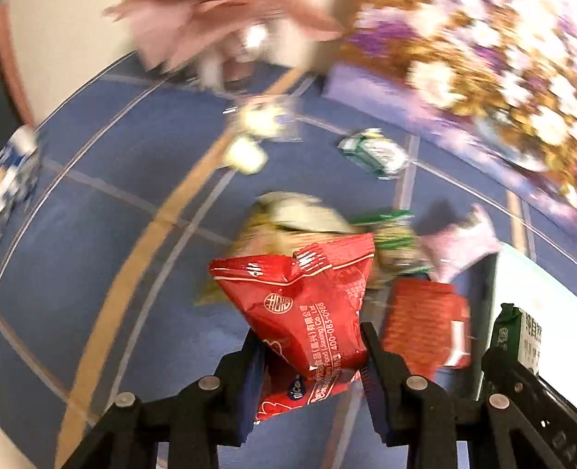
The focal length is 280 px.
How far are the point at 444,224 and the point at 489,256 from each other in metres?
0.074

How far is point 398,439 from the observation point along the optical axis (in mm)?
59

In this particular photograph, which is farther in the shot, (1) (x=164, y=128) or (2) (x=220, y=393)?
(1) (x=164, y=128)

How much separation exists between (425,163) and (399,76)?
0.457 ft

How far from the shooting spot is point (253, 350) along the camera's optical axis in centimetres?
9.4

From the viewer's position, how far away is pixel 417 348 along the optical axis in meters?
0.213

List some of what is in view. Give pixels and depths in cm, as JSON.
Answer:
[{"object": "blue tablecloth", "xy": [80, 236], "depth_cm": 25.8}, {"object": "small green packet", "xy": [372, 155], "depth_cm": 32.4}, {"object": "red snack packet", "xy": [298, 305], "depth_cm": 9.7}, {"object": "biscuit pack", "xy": [515, 339], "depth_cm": 11.0}]

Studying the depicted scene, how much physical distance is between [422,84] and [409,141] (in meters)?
0.095

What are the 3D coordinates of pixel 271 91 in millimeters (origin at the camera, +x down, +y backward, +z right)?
(-235, -422, -30)

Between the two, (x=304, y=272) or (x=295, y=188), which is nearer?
(x=304, y=272)

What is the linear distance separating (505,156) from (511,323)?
1.216 ft

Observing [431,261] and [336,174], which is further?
[336,174]

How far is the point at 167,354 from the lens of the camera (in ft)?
0.694

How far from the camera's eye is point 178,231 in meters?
0.274

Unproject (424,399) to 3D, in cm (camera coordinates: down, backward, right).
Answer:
(4.6, -6.3, 3.8)

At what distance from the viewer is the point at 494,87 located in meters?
0.291

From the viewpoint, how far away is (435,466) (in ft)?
0.130

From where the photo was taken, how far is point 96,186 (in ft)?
0.964
